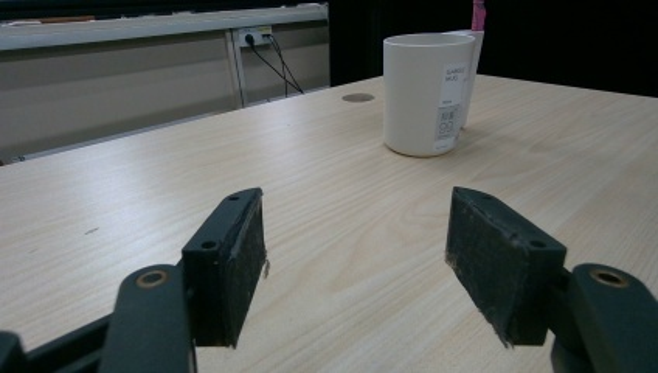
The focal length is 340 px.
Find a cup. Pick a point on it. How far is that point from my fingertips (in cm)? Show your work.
Where the fingertips would meet: pixel (357, 209), depth ≈ 11.4 cm
Cup: pixel (429, 58), depth ≈ 26.0 cm
Ahead = object depth − fingertip depth = 26.0 − 11.4 = 14.6 cm
Right of the fingertips ≈ 6.8 cm
Down from the fingertips ≈ -10.7 cm
Distance = √(ahead² + right² + down²) = √(14.6² + 6.8² + (-10.7)²) = 19.3 cm
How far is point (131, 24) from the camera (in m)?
1.24
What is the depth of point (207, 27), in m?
1.38
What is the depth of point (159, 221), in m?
0.23
